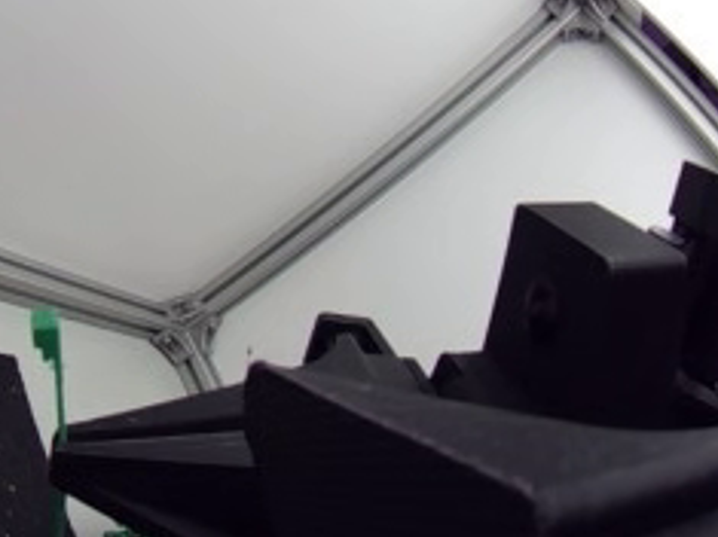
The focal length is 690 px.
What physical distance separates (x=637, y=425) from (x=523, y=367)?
3.4cm

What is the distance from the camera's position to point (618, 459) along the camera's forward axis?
0.177ft

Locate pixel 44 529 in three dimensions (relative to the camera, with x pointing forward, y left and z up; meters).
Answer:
(0.505, 0.242, -0.225)

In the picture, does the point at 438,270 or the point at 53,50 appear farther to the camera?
the point at 438,270

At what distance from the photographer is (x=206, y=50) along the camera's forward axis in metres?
0.61

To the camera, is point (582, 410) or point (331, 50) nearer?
point (582, 410)

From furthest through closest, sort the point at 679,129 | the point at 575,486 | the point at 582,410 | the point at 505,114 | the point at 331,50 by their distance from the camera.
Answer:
the point at 505,114 > the point at 679,129 > the point at 331,50 > the point at 582,410 > the point at 575,486

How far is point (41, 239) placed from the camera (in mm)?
682

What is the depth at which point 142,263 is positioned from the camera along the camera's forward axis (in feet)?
2.73

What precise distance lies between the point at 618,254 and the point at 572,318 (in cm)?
1.8

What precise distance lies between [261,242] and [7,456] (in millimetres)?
501

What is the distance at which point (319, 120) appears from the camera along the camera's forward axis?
802 mm

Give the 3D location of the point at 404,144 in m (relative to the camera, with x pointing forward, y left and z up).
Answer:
(0.921, -0.065, 0.160)

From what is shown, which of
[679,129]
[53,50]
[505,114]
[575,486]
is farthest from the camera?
[505,114]

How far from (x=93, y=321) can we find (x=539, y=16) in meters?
0.71

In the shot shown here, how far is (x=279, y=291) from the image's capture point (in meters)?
0.97

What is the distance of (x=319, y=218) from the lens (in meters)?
0.94

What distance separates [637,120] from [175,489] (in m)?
0.86

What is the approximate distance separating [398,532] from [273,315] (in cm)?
91.1

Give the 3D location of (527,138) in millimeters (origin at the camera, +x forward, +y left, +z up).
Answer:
(905, -233, 162)

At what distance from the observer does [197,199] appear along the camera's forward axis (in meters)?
0.79

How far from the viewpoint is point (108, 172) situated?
2.173 feet
